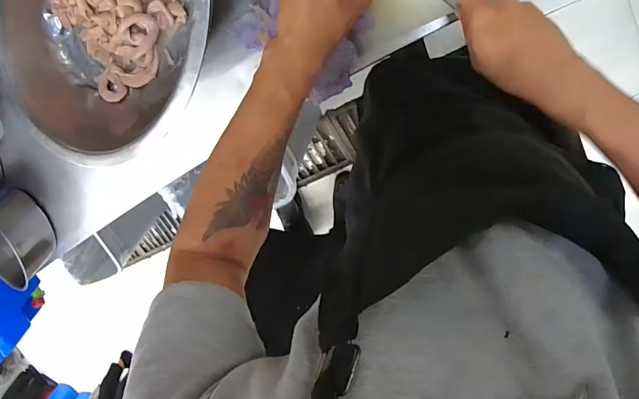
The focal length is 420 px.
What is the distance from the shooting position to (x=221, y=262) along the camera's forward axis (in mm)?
384

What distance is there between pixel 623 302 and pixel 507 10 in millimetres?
245

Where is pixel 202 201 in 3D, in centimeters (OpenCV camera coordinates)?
(-11.1, 0.4, 38.5)

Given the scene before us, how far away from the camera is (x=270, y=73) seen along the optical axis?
353 mm

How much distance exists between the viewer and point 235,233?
1.263 ft

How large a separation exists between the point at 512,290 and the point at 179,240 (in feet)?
0.972

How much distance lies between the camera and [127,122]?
20.76 inches

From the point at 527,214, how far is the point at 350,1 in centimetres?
23.2

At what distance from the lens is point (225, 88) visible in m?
0.499

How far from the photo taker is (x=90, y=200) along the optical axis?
0.667 meters

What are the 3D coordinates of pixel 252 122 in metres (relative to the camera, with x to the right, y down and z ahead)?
(-0.061, -0.068, 0.367)

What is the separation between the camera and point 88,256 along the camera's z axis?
1417mm

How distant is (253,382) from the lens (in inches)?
8.32

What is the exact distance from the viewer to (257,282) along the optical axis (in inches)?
68.68

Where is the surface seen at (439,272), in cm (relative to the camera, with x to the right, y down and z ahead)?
(7.5, 4.8, 25.4)
